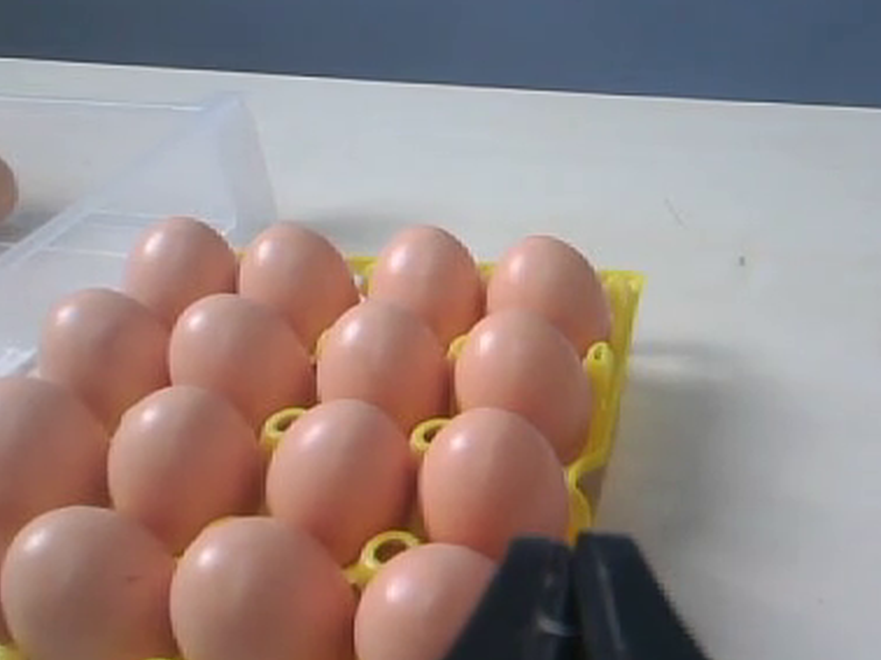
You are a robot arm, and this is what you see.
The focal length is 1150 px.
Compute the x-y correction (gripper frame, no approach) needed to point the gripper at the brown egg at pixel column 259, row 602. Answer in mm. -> It's 71 mm to the left and 83 mm down in the gripper's frame.
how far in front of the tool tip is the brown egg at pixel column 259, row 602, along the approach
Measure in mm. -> Close to 124 mm.
